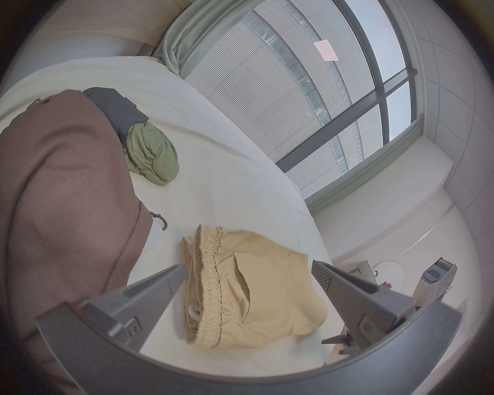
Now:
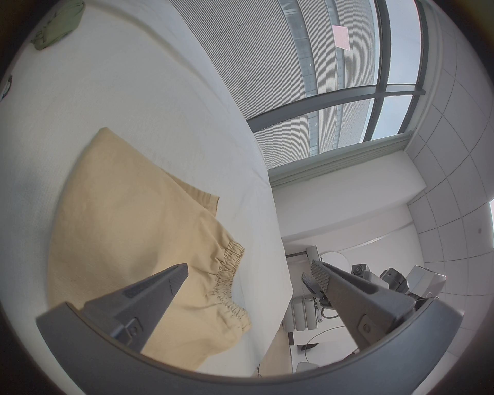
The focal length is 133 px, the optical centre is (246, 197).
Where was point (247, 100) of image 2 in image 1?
[273, 146]
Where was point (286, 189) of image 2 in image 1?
[326, 213]
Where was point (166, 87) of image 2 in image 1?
[242, 184]
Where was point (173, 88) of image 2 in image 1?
[244, 182]
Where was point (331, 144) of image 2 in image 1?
[358, 157]
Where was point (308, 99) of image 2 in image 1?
[324, 128]
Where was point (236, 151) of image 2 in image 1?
[284, 202]
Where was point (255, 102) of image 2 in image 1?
[281, 146]
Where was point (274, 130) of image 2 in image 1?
[302, 164]
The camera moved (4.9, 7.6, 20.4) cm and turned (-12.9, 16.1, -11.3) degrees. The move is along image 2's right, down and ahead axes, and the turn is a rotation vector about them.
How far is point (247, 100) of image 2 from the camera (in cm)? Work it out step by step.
Match in image 1: (273, 146)
Lens distortion: too large to triangulate
Estimated depth: about 108.3 cm
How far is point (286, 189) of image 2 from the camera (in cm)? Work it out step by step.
Match in image 1: (326, 213)
Lens distortion: too large to triangulate
Estimated depth: about 204.4 cm
